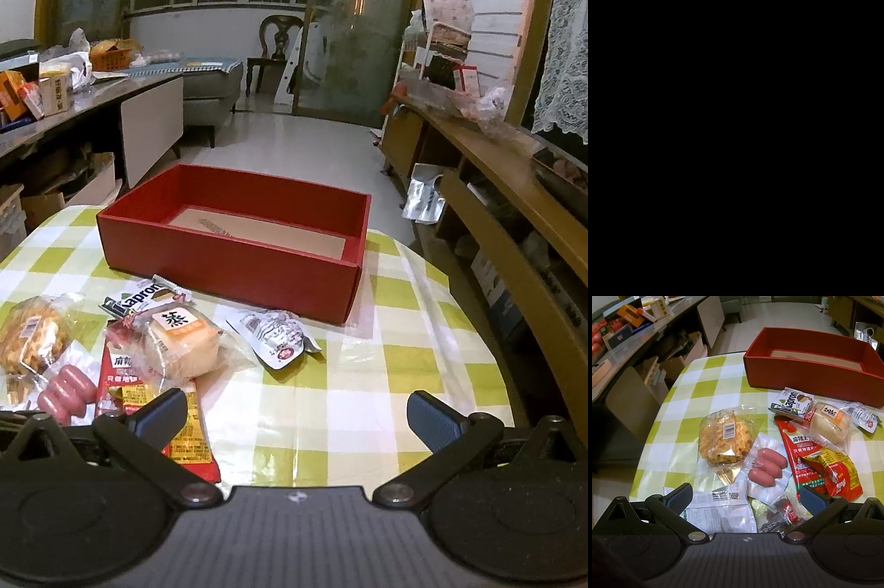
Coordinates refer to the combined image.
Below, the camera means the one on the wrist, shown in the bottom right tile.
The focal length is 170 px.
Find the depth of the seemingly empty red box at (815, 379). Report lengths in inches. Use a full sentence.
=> The range from the camera to the seemingly empty red box at (815, 379) is 10.3 in.
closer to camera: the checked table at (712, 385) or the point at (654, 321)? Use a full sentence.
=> Of the checked table at (712, 385) and the point at (654, 321), the shallower in depth is the checked table at (712, 385).
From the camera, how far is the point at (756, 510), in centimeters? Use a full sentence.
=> The point at (756, 510) appears at a camera distance of 20.8 cm.
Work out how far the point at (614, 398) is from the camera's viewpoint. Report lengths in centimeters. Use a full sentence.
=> From the lens, the point at (614, 398) is about 24.9 cm away.
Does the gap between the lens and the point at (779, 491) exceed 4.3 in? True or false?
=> True
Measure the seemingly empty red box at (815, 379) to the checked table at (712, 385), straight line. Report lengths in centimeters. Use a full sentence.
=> The actual distance between the seemingly empty red box at (815, 379) and the checked table at (712, 385) is close to 21.9 cm.
